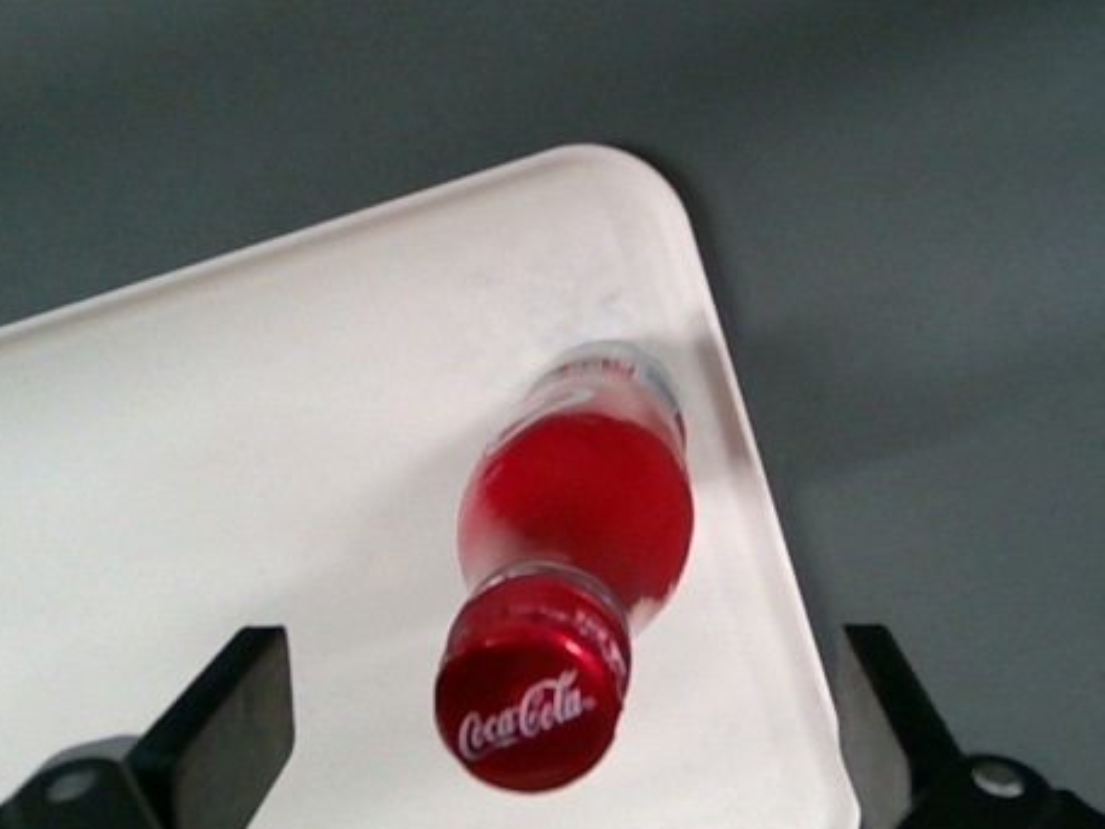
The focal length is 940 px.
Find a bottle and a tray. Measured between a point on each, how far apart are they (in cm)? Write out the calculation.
Bottle: at (579, 499), depth ≈ 18.3 cm
Tray: at (153, 467), depth ≈ 31.1 cm
Difference in the image plane ≈ 14.8 cm
Depth difference = 31.1 − 18.3 = 12.8 cm
Straight-line distance = √(difference in the image plane² + depth difference²) = √(14.8² + 12.8²) = 19.6 cm
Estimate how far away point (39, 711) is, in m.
0.32
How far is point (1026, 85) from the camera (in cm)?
29.2
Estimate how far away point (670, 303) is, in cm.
30.1
